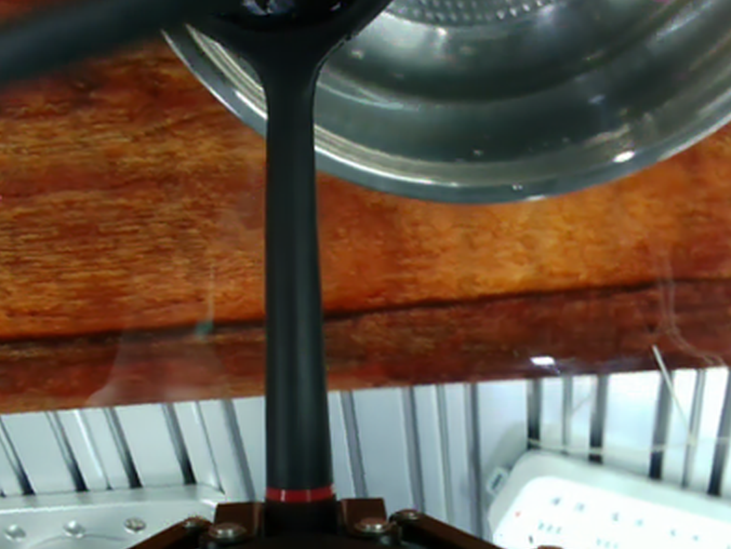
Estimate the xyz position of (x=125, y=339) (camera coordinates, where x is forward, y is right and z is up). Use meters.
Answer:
(0.521, -0.151, -0.041)

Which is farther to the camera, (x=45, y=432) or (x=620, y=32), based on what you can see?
(x=45, y=432)

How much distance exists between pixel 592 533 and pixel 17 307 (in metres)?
0.407

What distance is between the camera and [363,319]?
51.4 centimetres

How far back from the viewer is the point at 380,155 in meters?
0.365

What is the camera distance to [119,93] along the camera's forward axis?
0.435 meters

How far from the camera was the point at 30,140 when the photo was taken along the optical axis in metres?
0.447

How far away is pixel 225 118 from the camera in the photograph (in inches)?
17.42

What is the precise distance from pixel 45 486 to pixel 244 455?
15.1cm

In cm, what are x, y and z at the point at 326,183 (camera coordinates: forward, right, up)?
(46.5, -2.2, 5.0)

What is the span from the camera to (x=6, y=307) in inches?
19.95

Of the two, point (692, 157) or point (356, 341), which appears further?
point (356, 341)

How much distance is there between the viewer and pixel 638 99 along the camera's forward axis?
37.0 cm

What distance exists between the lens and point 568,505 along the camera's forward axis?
1.862ft

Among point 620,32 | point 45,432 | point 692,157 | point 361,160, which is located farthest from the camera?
point 45,432

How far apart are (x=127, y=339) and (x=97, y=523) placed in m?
0.163

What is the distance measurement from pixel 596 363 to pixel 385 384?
131 mm

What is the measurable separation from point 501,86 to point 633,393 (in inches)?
9.63

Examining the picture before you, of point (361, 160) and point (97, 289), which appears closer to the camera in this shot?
point (361, 160)

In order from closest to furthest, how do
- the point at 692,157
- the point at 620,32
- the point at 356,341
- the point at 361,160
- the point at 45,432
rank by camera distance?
the point at 361,160
the point at 620,32
the point at 692,157
the point at 356,341
the point at 45,432

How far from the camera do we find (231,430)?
0.563 meters

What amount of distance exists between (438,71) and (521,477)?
0.291 meters

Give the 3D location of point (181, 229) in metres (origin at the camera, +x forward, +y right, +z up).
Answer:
(0.479, -0.106, 0.026)
